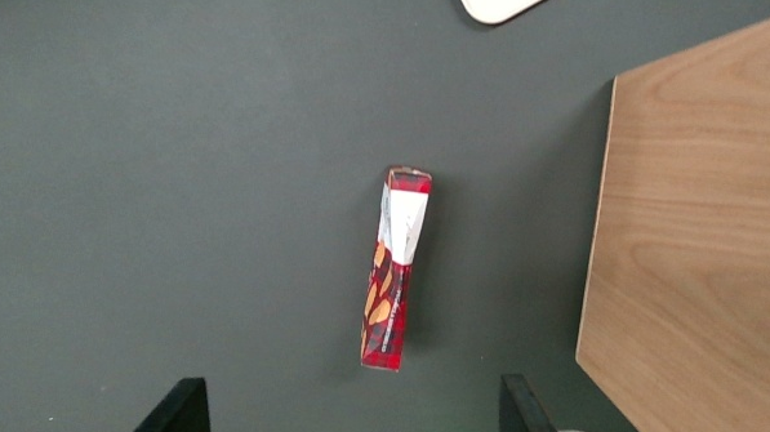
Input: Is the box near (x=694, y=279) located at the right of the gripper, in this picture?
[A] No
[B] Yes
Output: B
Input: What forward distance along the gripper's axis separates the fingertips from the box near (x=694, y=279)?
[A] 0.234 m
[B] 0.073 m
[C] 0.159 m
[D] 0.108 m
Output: A
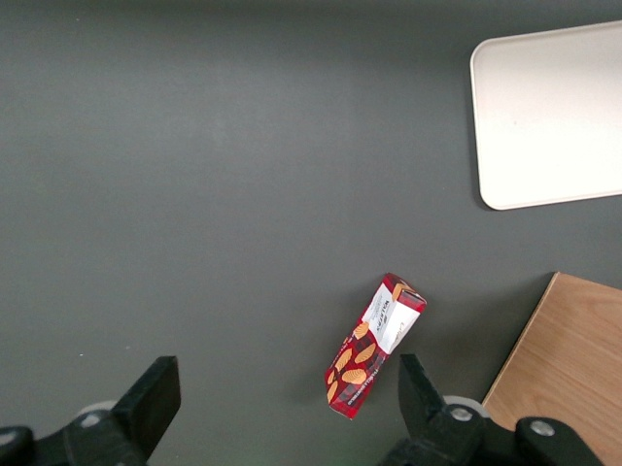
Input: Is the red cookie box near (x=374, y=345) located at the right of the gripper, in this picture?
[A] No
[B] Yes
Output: B
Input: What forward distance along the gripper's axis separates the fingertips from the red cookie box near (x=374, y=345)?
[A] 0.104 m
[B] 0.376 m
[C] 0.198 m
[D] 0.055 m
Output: B
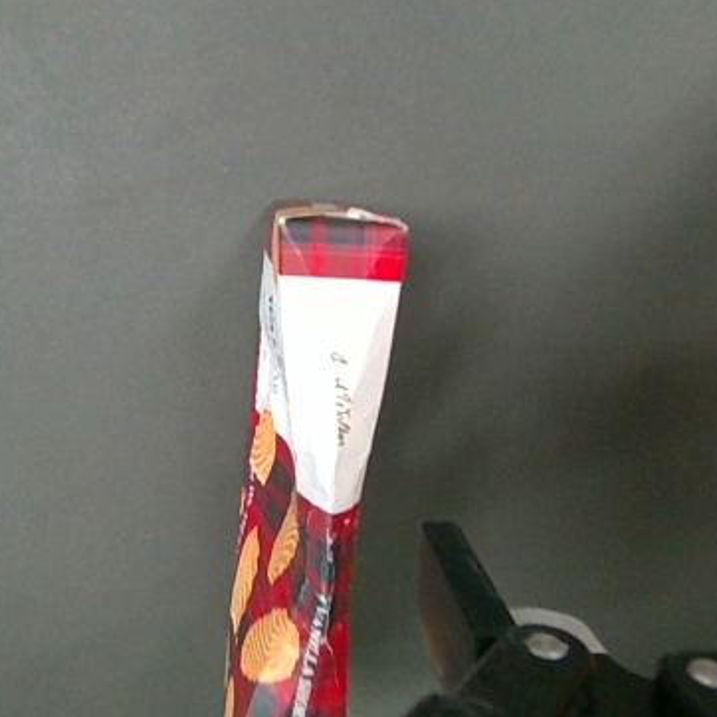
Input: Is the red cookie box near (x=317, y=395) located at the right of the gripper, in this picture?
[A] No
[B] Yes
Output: B
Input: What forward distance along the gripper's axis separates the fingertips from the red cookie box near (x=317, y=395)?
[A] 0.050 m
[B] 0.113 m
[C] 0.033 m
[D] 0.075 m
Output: D
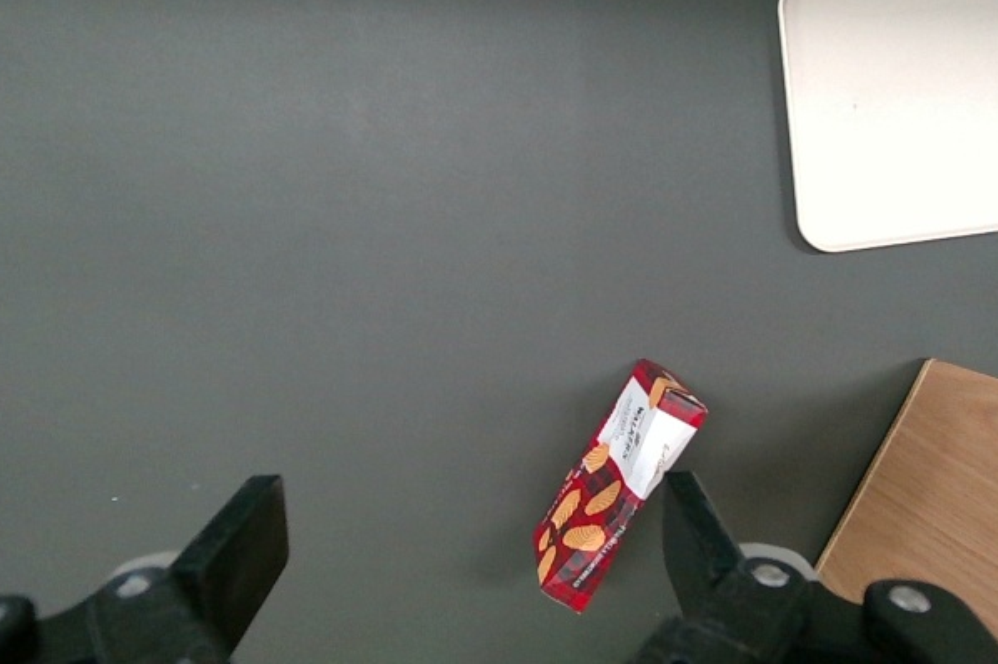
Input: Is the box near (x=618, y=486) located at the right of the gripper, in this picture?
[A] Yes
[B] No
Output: A
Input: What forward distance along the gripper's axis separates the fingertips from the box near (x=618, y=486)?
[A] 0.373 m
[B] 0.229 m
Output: A
